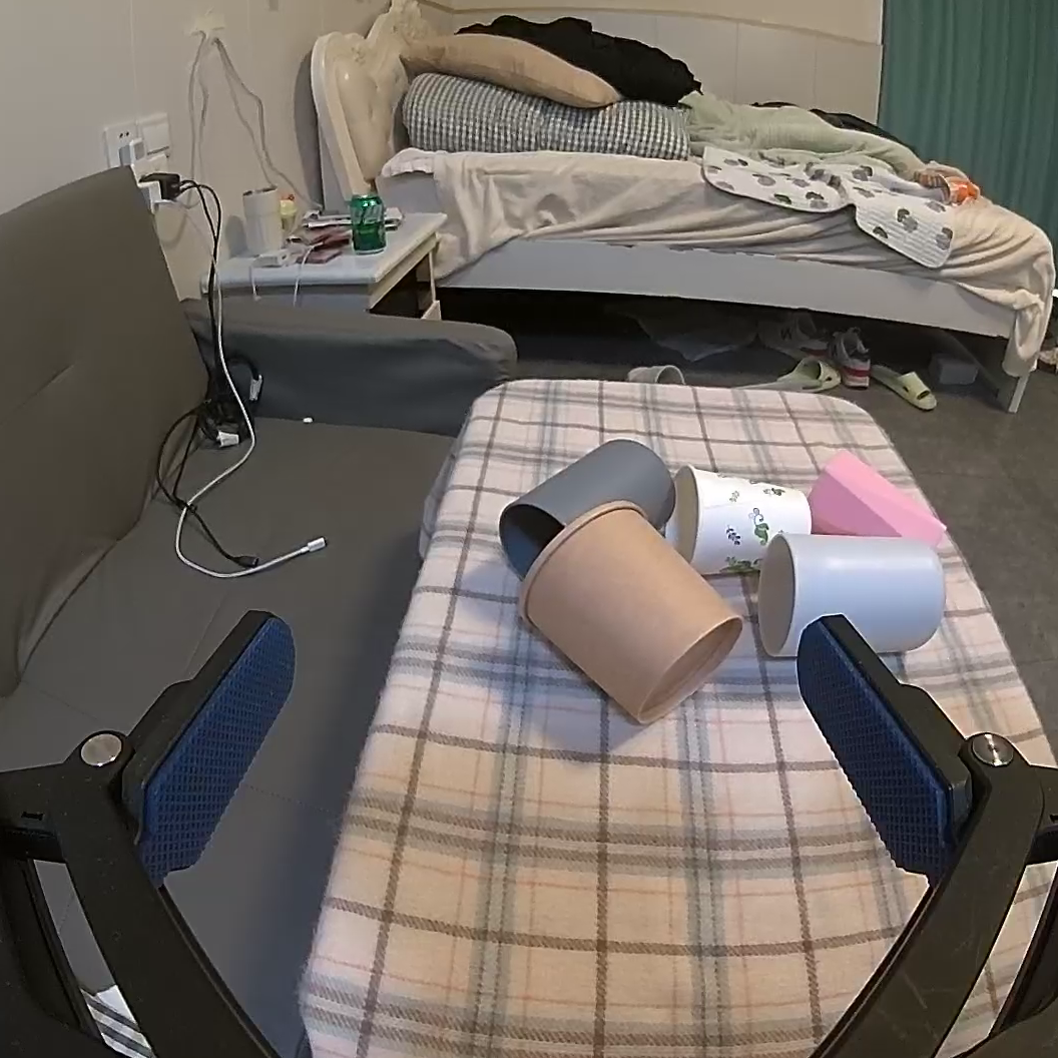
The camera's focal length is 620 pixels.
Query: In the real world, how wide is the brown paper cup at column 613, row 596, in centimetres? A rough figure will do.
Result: roughly 7 centimetres
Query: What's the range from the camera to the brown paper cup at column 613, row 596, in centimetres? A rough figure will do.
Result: 28 centimetres.
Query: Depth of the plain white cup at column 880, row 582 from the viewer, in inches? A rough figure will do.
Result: 11 inches from the camera.
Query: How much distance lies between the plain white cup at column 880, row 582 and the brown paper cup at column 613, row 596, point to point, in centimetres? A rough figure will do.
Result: Somewhere around 15 centimetres.
